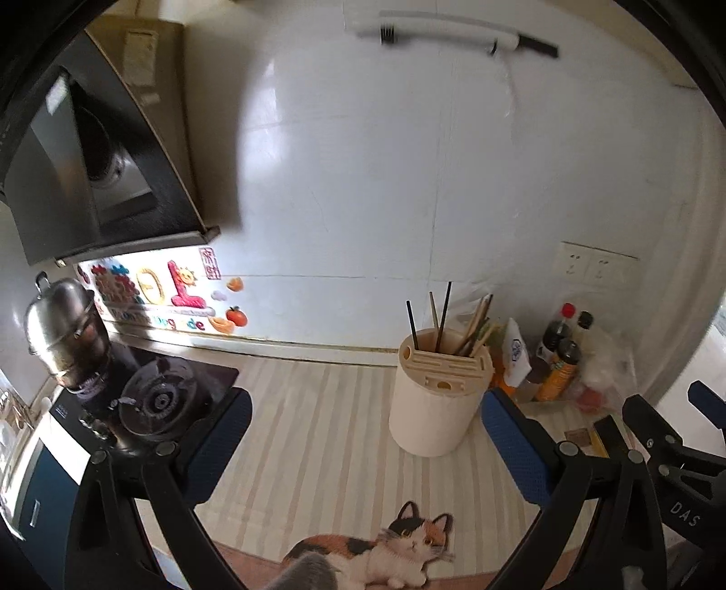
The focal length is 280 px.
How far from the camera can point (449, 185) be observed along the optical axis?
1.368 ft

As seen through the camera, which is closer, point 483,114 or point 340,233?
point 483,114

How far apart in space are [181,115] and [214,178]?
0.15 metres

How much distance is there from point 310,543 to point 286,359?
17.33 inches

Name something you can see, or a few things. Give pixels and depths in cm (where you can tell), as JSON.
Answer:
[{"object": "round cream holder", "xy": [438, 400], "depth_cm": 35.5}, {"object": "chopsticks", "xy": [443, 320]}, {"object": "striped counter", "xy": [317, 435], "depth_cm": 50.5}, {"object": "black gas stove", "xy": [154, 400], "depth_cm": 50.9}, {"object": "shiny steel pot", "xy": [61, 327]}]

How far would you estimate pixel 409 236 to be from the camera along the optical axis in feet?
1.57

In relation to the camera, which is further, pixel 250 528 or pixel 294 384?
pixel 294 384

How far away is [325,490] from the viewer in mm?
411

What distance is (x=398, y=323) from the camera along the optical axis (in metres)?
0.60

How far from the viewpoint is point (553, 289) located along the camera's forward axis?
0.51 meters

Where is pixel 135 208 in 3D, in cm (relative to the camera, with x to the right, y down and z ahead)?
(-44.0, -18.5, 36.9)

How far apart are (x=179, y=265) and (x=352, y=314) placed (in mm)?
433

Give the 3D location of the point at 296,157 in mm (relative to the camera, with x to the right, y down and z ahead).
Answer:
(-118, -247, 408)

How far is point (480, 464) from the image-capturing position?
17.38 inches

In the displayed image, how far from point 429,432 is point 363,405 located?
191mm

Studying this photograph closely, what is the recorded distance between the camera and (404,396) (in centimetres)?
39.8

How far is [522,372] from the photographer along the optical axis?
0.44 metres

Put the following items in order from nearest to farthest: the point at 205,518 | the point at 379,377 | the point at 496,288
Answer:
the point at 205,518, the point at 496,288, the point at 379,377
